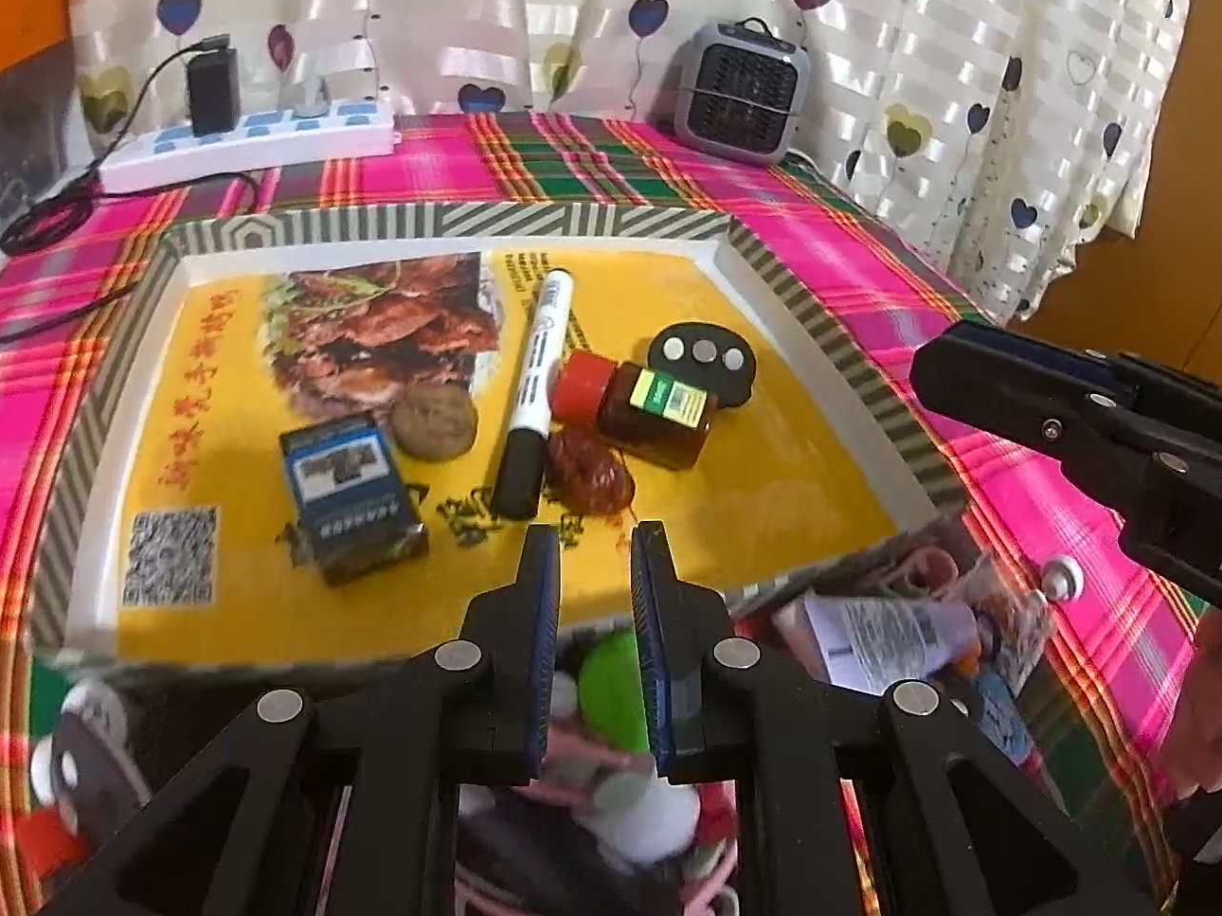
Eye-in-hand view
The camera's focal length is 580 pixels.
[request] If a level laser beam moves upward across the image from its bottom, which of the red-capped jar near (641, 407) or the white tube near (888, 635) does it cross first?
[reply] the white tube
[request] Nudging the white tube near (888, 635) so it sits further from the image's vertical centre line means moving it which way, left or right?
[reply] right
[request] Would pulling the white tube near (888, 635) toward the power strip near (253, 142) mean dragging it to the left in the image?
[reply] yes
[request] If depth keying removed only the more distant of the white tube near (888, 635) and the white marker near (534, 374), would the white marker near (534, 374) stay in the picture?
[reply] no
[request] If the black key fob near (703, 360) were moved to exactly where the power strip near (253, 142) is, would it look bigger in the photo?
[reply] no
